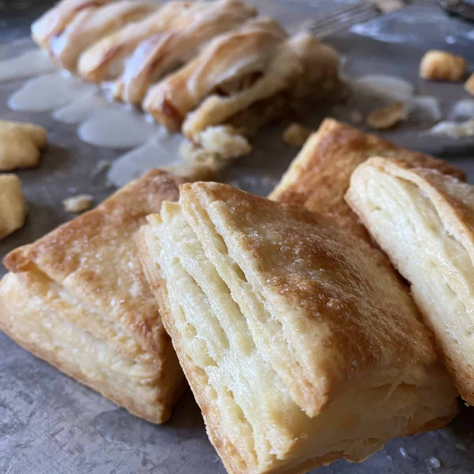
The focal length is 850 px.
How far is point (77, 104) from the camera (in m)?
0.422
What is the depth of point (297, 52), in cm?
40.6
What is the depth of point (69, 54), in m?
0.433
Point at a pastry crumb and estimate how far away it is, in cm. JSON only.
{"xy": [224, 142], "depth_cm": 37.9}
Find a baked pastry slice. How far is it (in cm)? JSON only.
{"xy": [336, 170], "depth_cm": 32.8}
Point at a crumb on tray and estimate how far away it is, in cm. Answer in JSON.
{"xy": [442, 66], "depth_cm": 43.5}
